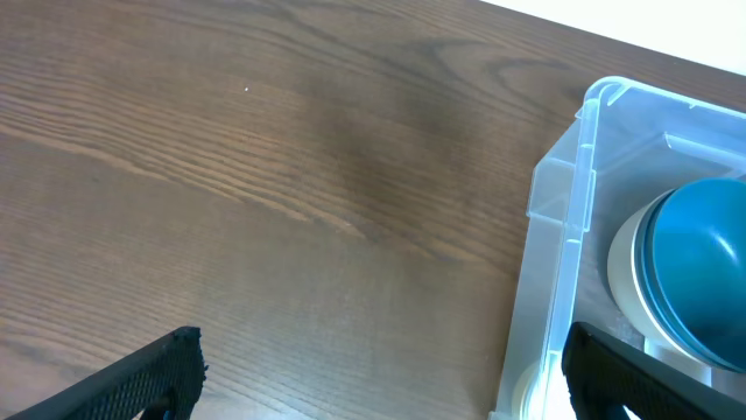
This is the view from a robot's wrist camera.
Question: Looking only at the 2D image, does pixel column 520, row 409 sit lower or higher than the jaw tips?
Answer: In the 2D image, pixel column 520, row 409 appears lower than the jaw tips.

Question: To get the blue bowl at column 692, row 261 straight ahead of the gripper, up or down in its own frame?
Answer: Go down.

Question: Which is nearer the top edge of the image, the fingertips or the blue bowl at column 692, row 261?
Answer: The blue bowl at column 692, row 261 is nearer the top of the image than the fingertips.

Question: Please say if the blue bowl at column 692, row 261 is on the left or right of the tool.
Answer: Easy: right.

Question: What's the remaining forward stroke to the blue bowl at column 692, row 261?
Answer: 9.8 in ahead.

